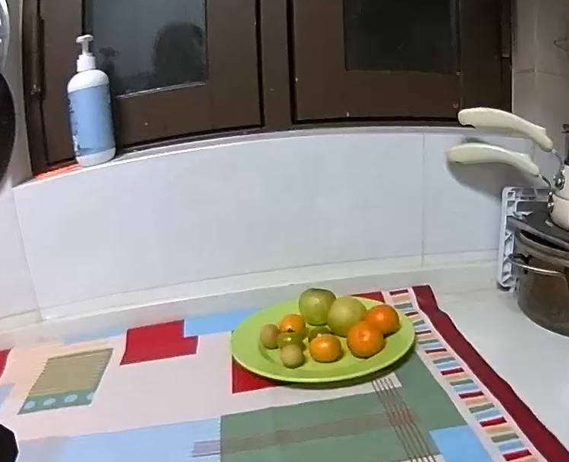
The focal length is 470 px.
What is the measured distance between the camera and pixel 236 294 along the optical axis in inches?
25.72

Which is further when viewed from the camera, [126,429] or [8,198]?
[8,198]

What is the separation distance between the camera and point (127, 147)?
2.212 ft

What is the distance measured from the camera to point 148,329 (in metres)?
0.64

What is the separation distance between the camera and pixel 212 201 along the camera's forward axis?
0.64 m

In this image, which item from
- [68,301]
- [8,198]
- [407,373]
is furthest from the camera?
[68,301]

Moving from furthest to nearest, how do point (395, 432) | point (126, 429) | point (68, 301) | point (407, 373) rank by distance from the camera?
point (68, 301), point (407, 373), point (126, 429), point (395, 432)

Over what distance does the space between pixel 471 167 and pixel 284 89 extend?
297 millimetres

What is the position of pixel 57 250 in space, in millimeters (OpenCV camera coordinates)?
(-332, 9, 628)

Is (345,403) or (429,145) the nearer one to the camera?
(345,403)

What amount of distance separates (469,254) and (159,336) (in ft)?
1.57

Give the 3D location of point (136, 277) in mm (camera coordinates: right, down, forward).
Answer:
(-213, 58, 651)

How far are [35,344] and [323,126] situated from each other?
21.33 inches

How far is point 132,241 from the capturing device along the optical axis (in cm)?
63.8

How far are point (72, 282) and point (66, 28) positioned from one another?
389mm

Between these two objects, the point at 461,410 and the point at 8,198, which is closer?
the point at 461,410

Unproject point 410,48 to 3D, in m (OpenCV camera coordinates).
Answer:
(0.181, -0.296, 0.681)

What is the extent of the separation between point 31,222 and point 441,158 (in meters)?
0.60

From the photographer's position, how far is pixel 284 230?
0.66 m

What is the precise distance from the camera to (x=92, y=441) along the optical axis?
16.15 inches

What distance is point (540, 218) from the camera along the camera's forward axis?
1.952 ft

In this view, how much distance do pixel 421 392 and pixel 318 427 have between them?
114 mm

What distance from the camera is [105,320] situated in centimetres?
64.2
